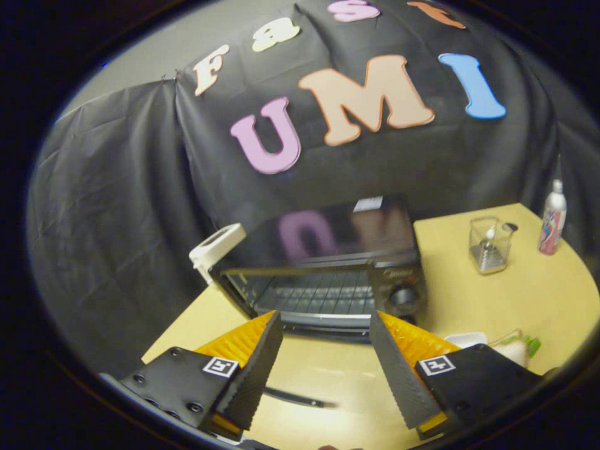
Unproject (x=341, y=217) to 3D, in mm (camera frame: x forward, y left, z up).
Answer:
(332, -68, 15)

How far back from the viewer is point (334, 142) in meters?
0.612

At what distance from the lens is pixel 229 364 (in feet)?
0.214

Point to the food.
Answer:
(517,347)

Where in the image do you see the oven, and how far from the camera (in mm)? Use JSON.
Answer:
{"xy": [326, 269], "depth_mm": 214}

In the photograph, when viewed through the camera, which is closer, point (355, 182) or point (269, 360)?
point (269, 360)

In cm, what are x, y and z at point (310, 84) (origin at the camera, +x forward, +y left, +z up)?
(52.2, -1.2, 53.0)

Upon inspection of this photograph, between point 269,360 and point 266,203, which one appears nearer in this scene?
point 269,360

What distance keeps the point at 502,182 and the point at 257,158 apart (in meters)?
0.903

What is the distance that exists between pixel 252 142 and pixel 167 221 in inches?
20.96

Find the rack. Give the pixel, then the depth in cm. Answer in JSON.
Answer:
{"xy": [319, 294], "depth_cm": 37.1}

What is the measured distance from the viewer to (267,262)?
27.1cm

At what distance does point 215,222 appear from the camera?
0.980m

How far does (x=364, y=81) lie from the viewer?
452mm

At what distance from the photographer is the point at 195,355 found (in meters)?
0.068

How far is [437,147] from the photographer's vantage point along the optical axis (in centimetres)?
47.3

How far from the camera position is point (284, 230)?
36.6 cm

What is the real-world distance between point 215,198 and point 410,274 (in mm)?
943

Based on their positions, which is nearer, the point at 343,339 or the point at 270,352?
the point at 270,352

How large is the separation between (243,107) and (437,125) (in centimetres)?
69.4
